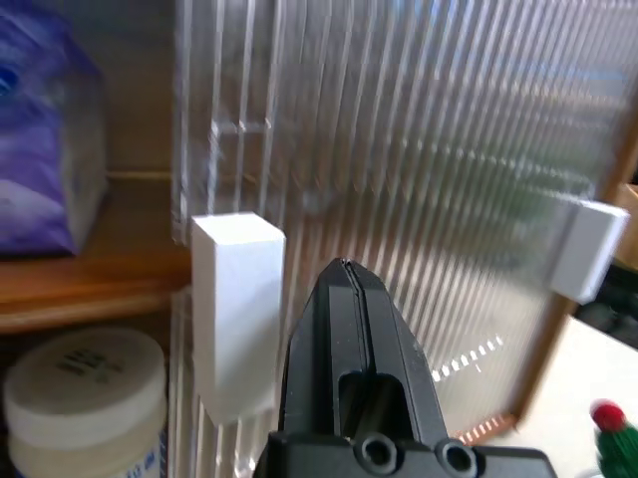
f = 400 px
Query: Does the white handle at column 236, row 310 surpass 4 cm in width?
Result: no
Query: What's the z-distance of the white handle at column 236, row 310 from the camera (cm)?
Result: Maybe 8.7 cm.
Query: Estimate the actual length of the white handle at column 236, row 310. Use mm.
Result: Roughly 50 mm at its longest.
